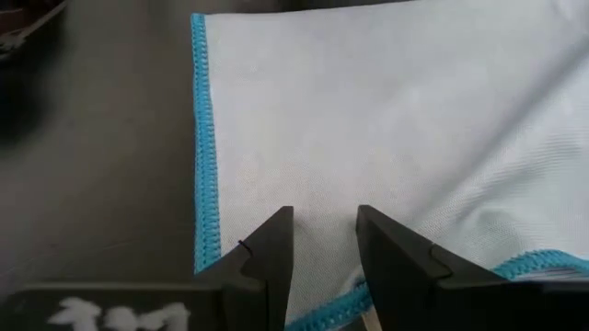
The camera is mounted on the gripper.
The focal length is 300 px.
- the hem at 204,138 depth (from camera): 0.13 m
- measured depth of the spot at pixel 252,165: 0.12 m
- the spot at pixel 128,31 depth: 0.16 m
